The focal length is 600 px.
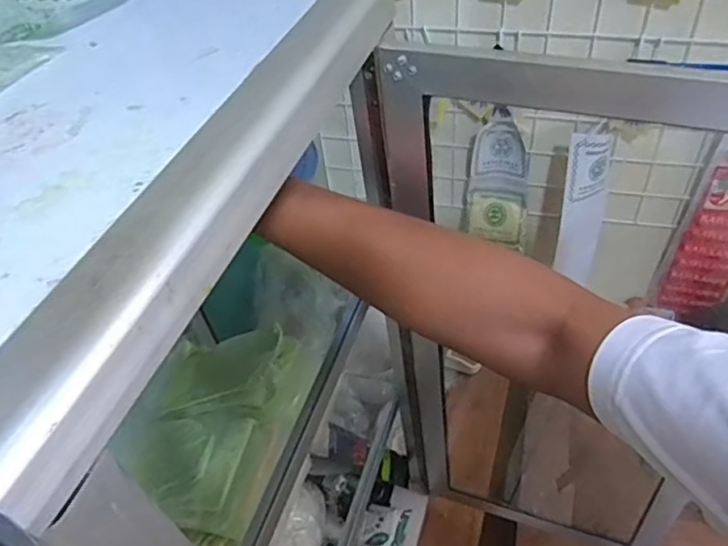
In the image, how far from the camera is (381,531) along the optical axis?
749 mm

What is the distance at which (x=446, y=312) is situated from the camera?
1.280 ft

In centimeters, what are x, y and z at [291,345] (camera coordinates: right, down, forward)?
(-7.6, 7.9, 65.1)

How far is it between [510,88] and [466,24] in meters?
0.462

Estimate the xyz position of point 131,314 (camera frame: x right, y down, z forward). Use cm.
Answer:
(-7.5, 1.4, 20.1)

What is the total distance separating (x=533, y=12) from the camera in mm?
748

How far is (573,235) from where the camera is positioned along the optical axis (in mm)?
855

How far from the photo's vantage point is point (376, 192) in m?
0.475

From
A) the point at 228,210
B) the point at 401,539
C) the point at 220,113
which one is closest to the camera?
the point at 228,210

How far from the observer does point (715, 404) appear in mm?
275

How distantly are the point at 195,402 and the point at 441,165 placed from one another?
0.525 meters

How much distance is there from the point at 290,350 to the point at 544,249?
0.499m

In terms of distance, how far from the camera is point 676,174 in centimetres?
82.0

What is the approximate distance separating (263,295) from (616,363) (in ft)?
2.344

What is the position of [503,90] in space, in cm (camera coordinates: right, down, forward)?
(8.7, -11.1, 36.7)

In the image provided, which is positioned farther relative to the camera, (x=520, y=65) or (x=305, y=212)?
(x=305, y=212)

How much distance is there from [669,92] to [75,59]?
32.4cm

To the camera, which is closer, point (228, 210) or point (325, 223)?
point (228, 210)

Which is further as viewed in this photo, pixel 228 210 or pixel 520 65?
pixel 520 65

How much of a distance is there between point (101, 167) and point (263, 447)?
0.382m

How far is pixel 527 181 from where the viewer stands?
0.901 meters

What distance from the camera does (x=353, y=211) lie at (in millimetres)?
408

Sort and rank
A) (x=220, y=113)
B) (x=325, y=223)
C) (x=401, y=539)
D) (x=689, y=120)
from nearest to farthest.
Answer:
1. (x=220, y=113)
2. (x=689, y=120)
3. (x=325, y=223)
4. (x=401, y=539)
